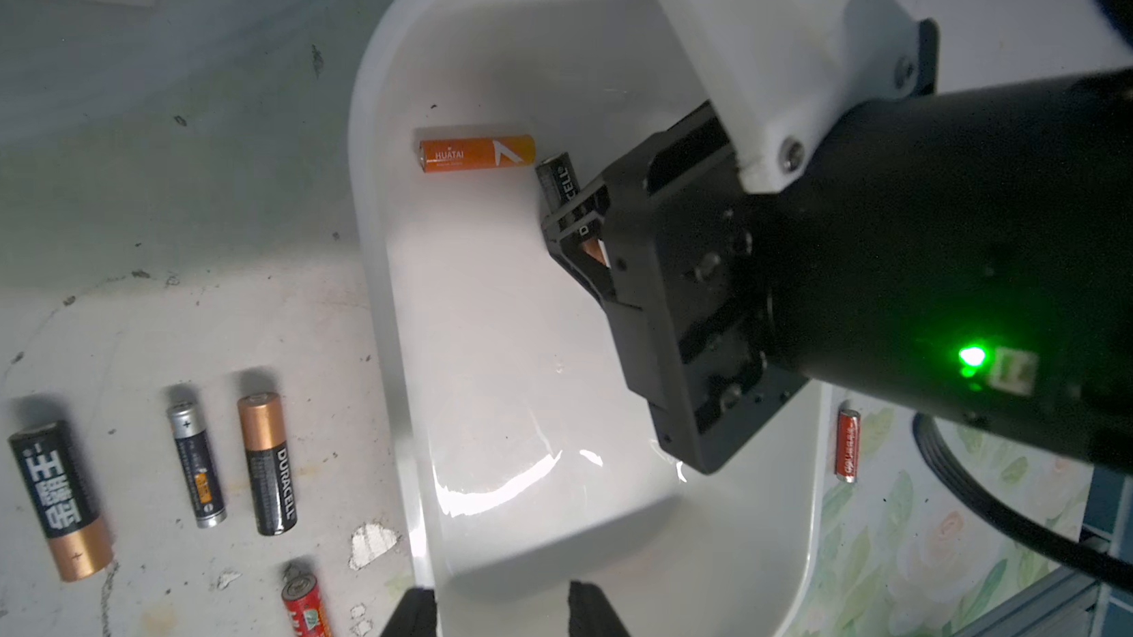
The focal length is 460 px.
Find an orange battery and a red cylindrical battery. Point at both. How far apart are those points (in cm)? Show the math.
Orange battery: at (509, 151), depth ≈ 17.5 cm
Red cylindrical battery: at (304, 603), depth ≈ 17.9 cm
Gap in the image plane ≈ 18.1 cm
Depth gap = 17.9 - 17.5 = 0.4 cm
Straight-line distance = √(gap in the image plane² + depth gap²) = √(18.1² + 0.4²) = 18.1 cm
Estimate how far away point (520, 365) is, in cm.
19.7
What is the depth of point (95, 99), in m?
0.14
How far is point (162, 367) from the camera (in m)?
0.16
